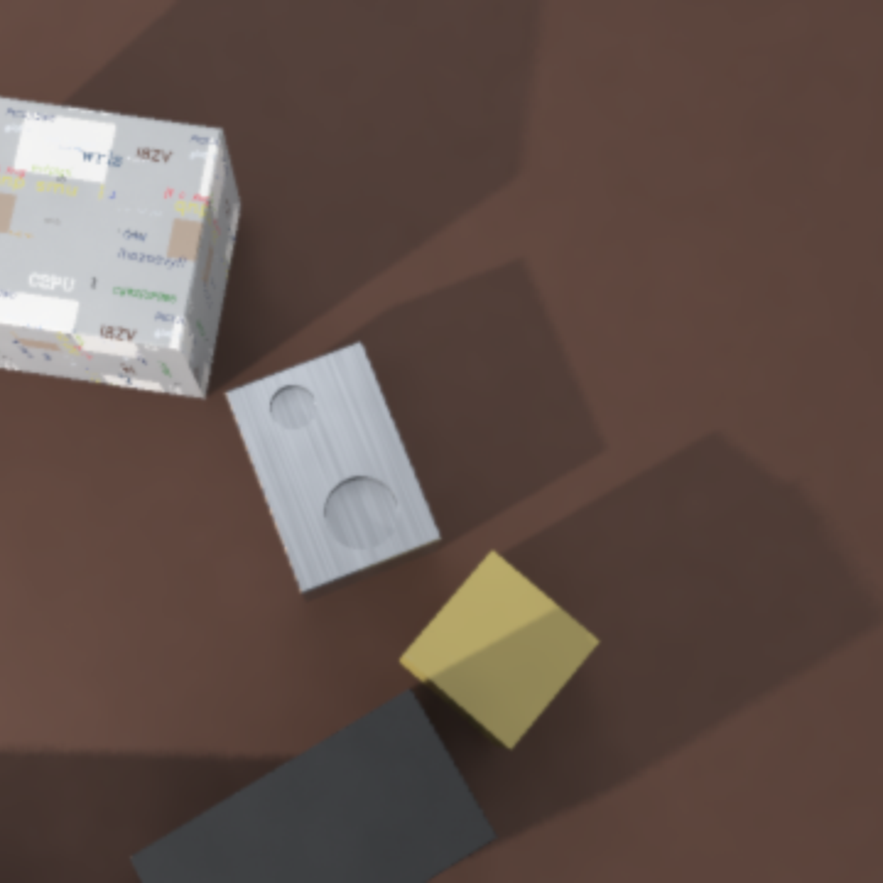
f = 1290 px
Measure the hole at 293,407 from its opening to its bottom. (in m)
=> 0.005
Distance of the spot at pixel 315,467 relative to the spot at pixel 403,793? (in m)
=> 0.112
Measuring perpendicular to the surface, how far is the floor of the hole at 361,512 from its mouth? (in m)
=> 0.007
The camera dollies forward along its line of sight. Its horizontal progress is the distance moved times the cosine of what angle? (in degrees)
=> 77
